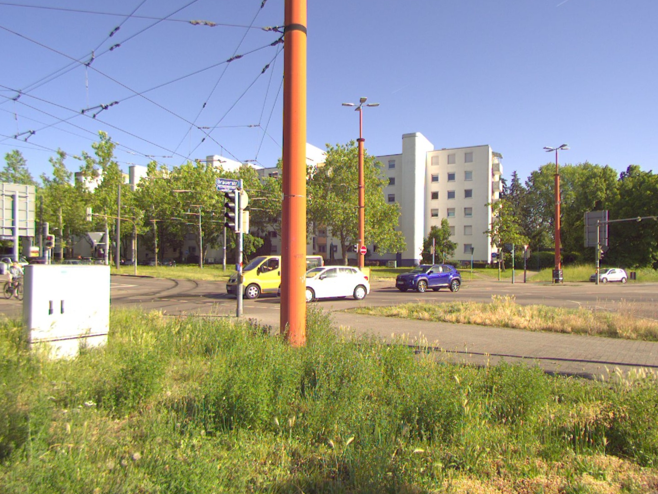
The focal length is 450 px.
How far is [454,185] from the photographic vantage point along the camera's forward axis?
72249mm

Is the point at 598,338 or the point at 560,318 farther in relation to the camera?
the point at 560,318

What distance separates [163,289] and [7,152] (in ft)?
148

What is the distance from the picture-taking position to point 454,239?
2358 inches

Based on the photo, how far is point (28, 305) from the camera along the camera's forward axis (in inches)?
247

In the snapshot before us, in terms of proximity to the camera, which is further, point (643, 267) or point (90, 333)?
point (643, 267)

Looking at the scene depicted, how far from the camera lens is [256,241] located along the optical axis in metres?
76.0

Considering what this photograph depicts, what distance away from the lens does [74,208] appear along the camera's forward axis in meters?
71.6

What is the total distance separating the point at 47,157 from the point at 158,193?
13.1 m

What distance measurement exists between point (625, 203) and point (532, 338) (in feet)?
198

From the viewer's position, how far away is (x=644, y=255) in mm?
58904

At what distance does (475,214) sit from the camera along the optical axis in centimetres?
7070

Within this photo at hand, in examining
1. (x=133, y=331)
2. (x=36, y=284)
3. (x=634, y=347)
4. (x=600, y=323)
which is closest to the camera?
(x=36, y=284)

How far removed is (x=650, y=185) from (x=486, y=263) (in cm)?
2189

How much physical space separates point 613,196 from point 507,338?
206 feet

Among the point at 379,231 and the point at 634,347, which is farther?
the point at 379,231

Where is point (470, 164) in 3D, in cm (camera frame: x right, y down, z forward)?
(2224, -1251, 7133)

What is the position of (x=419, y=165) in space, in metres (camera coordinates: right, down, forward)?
(14.68, -12.69, 72.94)

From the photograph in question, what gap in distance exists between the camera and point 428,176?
74305 mm

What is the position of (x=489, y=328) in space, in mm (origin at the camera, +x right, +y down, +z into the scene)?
(3603, 1762, 10164)

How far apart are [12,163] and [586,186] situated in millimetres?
84451

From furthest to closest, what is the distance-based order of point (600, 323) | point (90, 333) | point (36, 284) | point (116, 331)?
1. point (600, 323)
2. point (116, 331)
3. point (90, 333)
4. point (36, 284)

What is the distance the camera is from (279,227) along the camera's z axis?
25.1 ft
